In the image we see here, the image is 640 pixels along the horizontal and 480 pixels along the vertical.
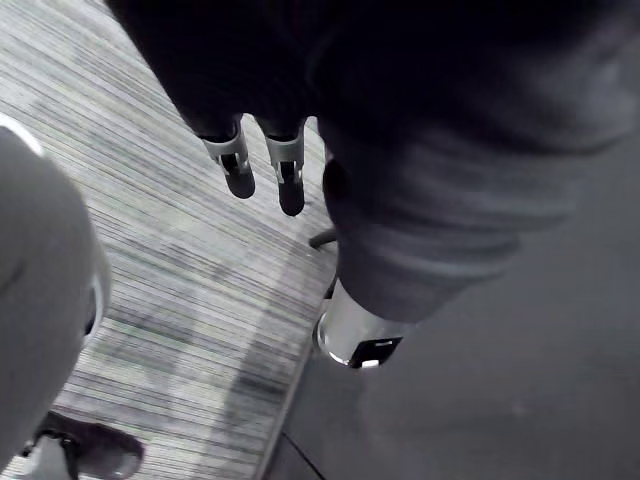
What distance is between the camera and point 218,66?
0.071m

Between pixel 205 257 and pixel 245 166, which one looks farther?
pixel 205 257

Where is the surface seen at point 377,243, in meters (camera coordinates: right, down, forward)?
(0.012, -0.002, 0.074)

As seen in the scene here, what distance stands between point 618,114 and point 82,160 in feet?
2.173

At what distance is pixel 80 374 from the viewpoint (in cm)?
48.7

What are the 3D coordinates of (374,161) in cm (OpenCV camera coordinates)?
(1.0, -1.8, 6.2)

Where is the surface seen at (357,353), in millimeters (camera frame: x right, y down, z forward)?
(12, 41, 122)

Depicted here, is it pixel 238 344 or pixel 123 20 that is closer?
pixel 123 20

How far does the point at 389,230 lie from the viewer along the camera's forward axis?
0.069 m

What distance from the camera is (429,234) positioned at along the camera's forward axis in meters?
0.067

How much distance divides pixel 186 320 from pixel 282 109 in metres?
0.569

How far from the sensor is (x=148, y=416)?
0.527 metres

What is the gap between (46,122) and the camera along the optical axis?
0.490 metres

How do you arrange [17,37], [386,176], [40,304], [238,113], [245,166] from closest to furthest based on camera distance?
1. [386,176]
2. [238,113]
3. [40,304]
4. [245,166]
5. [17,37]

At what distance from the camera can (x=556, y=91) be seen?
1.86 inches

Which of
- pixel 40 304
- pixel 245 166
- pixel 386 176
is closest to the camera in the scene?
pixel 386 176

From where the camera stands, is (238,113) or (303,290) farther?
(303,290)

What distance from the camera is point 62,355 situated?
146mm

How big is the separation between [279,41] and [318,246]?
648 mm

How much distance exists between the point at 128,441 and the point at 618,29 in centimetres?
68.7

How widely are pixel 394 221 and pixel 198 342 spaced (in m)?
0.594

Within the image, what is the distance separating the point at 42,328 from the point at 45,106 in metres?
0.565

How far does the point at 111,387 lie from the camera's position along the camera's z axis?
505mm
